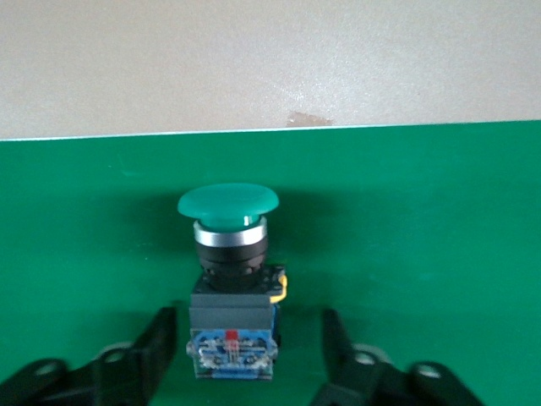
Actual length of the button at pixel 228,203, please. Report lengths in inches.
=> 1.6 inches
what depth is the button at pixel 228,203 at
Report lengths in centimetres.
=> 12.8 centimetres
